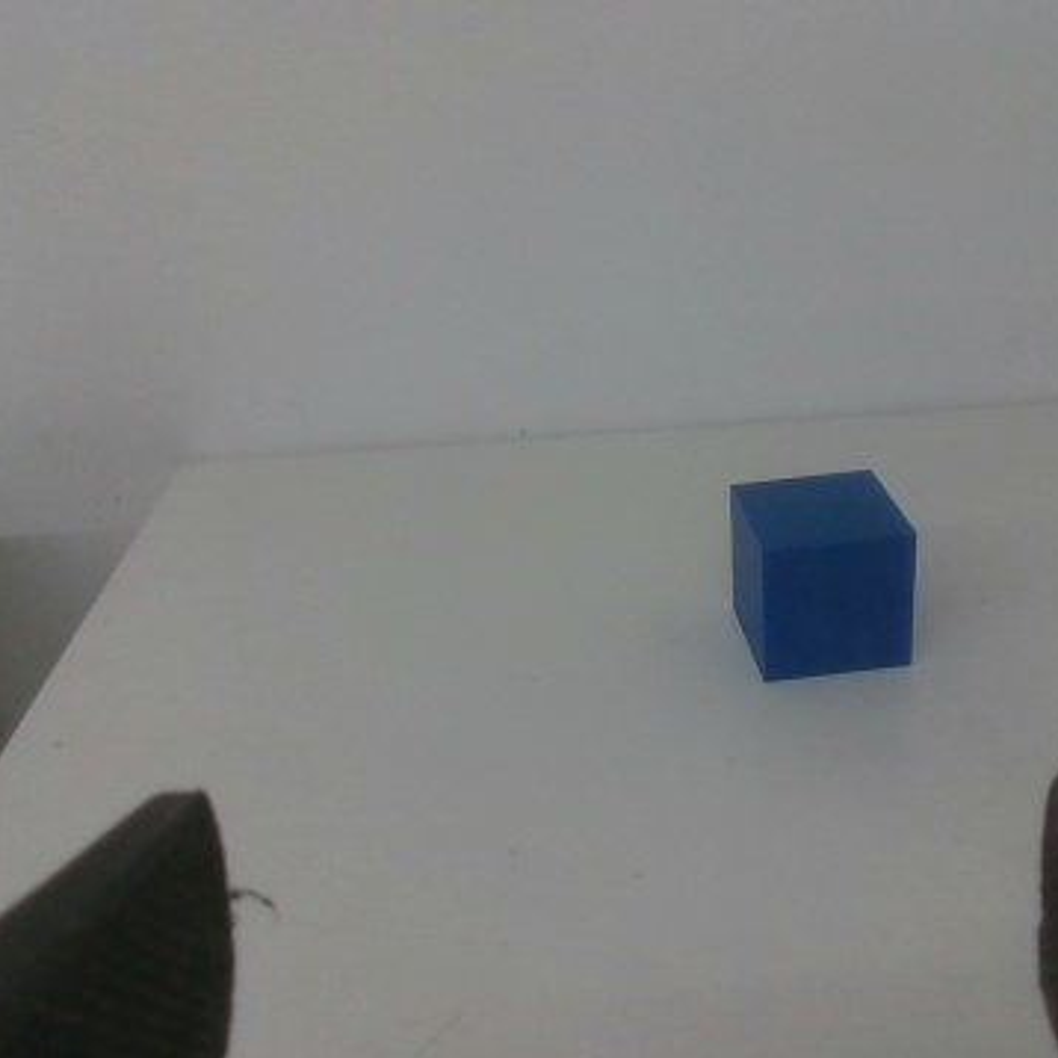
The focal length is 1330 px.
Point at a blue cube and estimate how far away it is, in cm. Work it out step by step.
Location: (823, 530)
Edges: (815, 476), (837, 672)
Apparent size = √((837 - 815)² + (672 - 476)²) = 197 px
True size ≈ 6.7 cm
Distance = focal length × true size / apparent size = 1330 × 6.7 / 197 = 45.2 cm
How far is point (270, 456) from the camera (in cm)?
66.2
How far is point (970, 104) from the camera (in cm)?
58.5
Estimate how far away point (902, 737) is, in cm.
41.6
